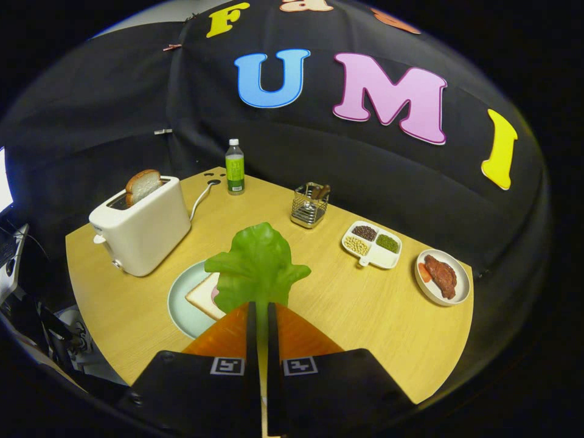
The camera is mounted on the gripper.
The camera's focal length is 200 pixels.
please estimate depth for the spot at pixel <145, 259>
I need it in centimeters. ~30.4 cm
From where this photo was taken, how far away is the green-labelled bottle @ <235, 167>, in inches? ~23.3 in
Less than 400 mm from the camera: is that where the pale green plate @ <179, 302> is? Yes
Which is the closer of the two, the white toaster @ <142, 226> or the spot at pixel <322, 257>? The white toaster @ <142, 226>
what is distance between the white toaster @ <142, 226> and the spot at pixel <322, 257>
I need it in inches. ~15.1 in
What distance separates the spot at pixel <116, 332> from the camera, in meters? ~0.183 m
